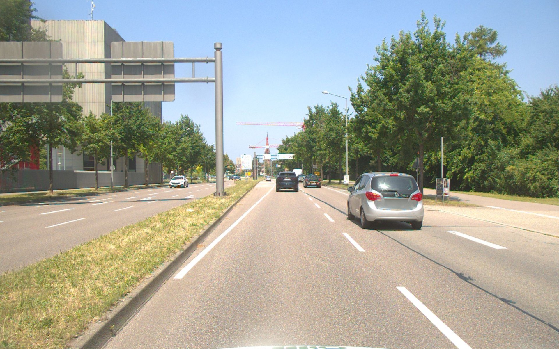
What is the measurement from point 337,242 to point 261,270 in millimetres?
3627

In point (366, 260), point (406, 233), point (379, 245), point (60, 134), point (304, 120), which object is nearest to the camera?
point (366, 260)

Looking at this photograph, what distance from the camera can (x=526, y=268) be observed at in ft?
25.7

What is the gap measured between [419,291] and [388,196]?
6.55m

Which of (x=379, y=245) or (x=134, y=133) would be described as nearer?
(x=379, y=245)

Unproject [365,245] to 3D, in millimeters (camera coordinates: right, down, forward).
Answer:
(1764, 1530, 10138)

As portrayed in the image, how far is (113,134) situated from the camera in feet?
153

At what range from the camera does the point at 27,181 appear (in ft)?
153

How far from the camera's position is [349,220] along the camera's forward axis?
616 inches

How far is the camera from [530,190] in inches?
1141

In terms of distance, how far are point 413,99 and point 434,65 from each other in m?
3.36

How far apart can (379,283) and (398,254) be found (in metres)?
2.46

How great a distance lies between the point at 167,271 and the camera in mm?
6770

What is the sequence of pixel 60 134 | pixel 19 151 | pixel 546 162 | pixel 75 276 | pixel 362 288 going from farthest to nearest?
pixel 60 134 → pixel 19 151 → pixel 546 162 → pixel 362 288 → pixel 75 276

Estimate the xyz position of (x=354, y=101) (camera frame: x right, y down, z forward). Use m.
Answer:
(5.50, -5.24, 36.95)

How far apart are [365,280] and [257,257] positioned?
8.27 ft

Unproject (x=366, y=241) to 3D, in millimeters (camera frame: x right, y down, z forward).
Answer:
(1909, 1549, 10940)

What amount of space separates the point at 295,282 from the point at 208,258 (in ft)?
7.51

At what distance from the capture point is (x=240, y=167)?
70.0 m

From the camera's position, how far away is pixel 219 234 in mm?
11829

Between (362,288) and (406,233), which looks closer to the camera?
(362,288)

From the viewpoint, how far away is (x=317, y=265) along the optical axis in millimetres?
8005

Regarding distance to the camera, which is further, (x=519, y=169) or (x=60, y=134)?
(x=60, y=134)
